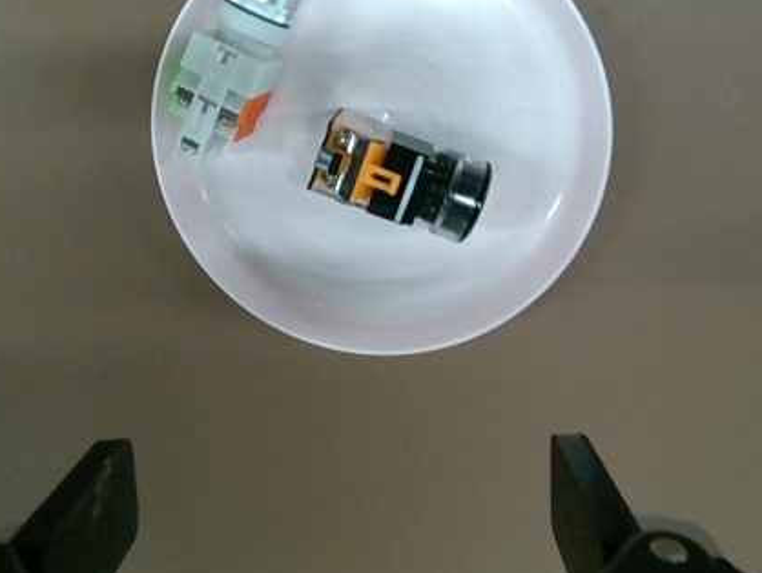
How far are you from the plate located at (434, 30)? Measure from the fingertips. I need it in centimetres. 17.5
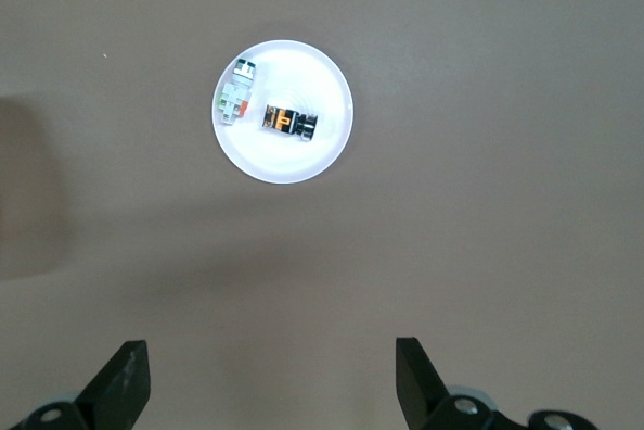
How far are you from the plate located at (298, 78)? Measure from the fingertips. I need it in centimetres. 44.2
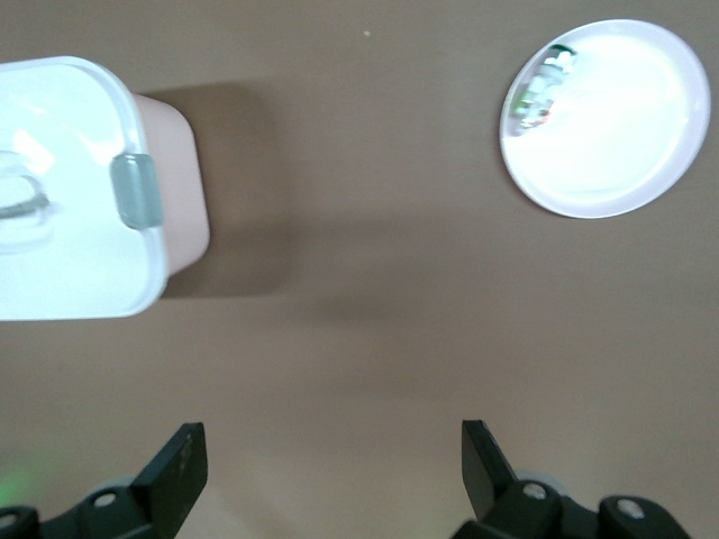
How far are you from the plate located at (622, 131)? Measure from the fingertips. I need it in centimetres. 43.1
